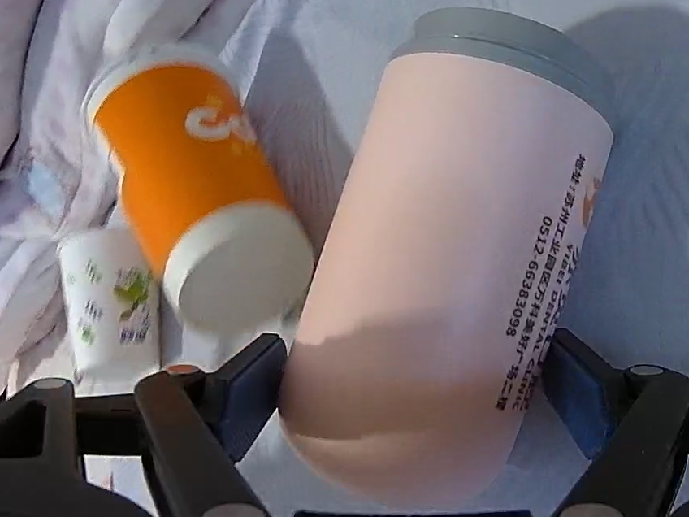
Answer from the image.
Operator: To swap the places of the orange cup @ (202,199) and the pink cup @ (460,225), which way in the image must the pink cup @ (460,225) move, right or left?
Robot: Left
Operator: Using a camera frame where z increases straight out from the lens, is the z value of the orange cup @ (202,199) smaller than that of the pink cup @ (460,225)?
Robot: No
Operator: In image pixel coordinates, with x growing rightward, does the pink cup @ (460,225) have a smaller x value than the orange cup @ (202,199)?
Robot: No
